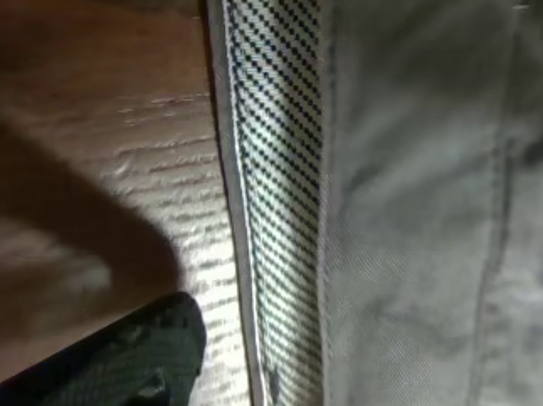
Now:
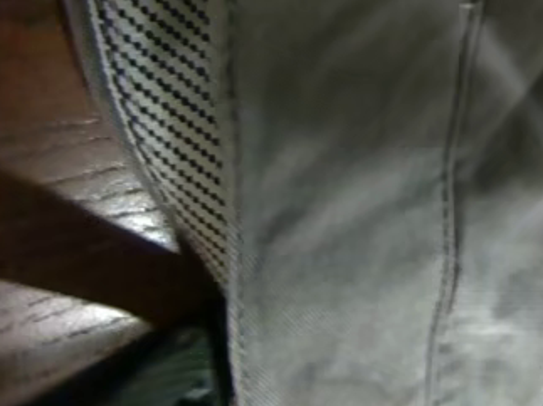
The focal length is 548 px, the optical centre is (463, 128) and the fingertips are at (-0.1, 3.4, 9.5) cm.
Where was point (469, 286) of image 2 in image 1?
[515, 250]
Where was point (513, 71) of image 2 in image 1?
out of view
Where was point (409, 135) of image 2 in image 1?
[468, 113]
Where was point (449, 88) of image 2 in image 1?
[503, 76]
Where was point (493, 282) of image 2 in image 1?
[537, 250]
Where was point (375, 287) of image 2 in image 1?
[434, 240]
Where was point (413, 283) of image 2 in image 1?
[466, 241]
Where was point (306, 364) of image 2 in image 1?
[375, 298]
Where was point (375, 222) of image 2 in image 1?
[437, 184]
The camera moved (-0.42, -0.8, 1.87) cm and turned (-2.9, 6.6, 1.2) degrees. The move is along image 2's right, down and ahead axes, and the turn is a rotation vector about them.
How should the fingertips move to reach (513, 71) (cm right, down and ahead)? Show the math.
In image 1: out of view, so can't triangulate
Depth by eye ≈ 10.3 cm
Right of the camera = (x − centre x) × depth / focal length = (513 − 463) × 10.3 / 548 = 0.9 cm
Down from the camera = (y − centre y) × depth / focal length = (71 − 128) × 10.3 / 548 = -1.1 cm
From the fingertips = (right, down, depth) − fingertips = (0.9, -1.1, 10.3) − (-0.1, 3.4, 9.5) = (1.0, -4.5, 0.8) cm
Between the fingers? no
